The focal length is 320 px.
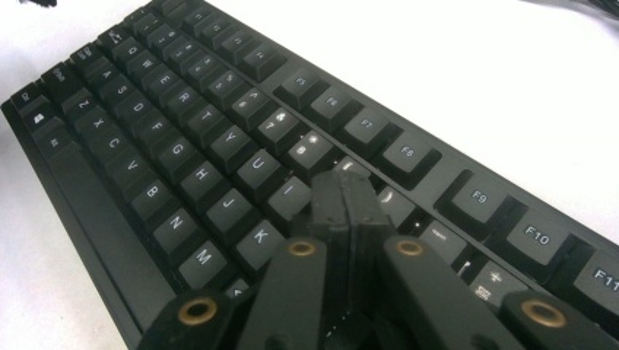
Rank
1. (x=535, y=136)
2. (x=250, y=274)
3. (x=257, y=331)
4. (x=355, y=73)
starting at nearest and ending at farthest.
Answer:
1. (x=257, y=331)
2. (x=250, y=274)
3. (x=535, y=136)
4. (x=355, y=73)

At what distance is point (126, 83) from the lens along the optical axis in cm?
16.2

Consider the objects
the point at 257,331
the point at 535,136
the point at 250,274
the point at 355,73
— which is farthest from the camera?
the point at 355,73

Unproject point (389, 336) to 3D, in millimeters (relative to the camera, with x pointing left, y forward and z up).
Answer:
(-17, 69, -35)

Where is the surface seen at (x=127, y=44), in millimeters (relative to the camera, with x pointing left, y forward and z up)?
(102, 178, 74)

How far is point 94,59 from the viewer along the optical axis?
0.583 ft

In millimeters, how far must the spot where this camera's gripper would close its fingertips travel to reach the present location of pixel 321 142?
22

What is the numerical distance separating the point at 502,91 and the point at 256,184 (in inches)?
4.87

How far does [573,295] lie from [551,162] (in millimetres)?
62

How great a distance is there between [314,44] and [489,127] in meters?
0.105

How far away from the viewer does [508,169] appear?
130 mm

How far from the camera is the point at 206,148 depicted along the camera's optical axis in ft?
0.447

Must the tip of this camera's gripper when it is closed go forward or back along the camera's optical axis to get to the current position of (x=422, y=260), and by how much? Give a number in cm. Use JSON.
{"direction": "back", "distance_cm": 5.0}

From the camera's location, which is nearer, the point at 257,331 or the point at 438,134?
the point at 257,331

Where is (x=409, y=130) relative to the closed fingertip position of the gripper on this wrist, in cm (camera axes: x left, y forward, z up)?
(-2.9, 0.8, 2.3)

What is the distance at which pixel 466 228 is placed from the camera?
0.101 meters

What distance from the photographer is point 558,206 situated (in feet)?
0.393

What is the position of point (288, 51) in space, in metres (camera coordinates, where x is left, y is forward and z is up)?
(0.010, 0.155, 0.061)

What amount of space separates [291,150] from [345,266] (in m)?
0.060

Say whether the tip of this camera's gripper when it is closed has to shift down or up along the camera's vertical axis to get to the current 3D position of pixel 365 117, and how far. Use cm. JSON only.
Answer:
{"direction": "up", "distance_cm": 2.9}

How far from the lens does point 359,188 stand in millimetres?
86

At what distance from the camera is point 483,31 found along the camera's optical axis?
0.170 metres

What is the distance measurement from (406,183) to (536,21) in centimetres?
13.4

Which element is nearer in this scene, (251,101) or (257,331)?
(257,331)

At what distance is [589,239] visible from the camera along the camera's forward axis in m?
0.092

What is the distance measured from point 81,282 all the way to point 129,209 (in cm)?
3.8
